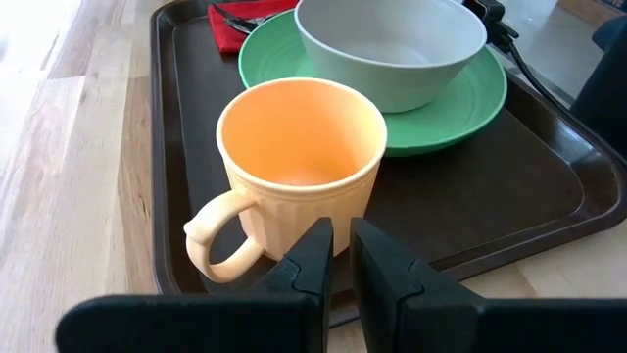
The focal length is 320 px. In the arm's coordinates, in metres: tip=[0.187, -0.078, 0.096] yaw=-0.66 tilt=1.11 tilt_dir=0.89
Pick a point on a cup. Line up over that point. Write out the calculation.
Cup: at (301, 133)
Spot straight below the gripper: (330, 326)
Error right in the picture ≈ -0.018 m
Error up in the picture ≈ 0.105 m
Picture right, in the arm's axes = (cos(yaw), sin(yaw)) = (cos(-0.66), sin(-0.66)) = (0.790, -0.613)
Picture up, in the arm's axes = (-sin(yaw), cos(yaw)) = (0.613, 0.790)
Move = error right * picture right + error up * picture up = -0.018 * (0.790, -0.613) + 0.105 * (0.613, 0.790) = (0.050, 0.094) m
Target = tip + move = (0.187, -0.078) + (0.050, 0.094) = (0.237, 0.016) m
Distance to move = sqrt(0.050^2 + 0.094^2) = 0.106 m
Lined up already (within 0.02 m)? 0.106 >= 0.02, so no
